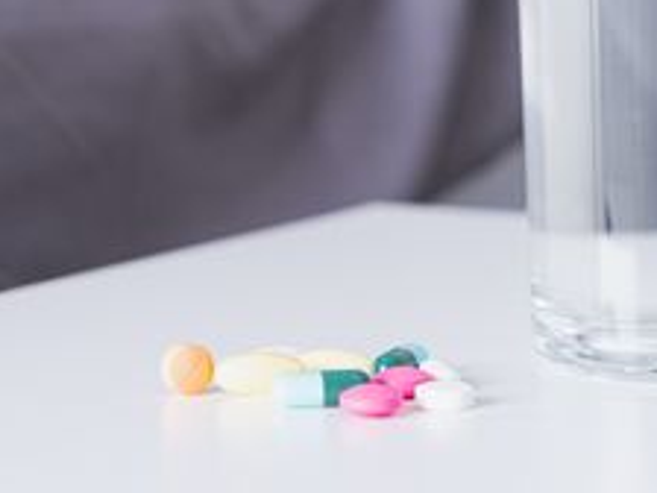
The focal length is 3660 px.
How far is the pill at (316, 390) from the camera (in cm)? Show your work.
Edge pixels: (276, 382), (366, 382)
Physical size ≈ 1.9 cm
Apparent size = 366 - 276 = 90 px
Distance = focal length × physical size / apparent size = 3660 × 1.9 / 90 = 77.3 cm
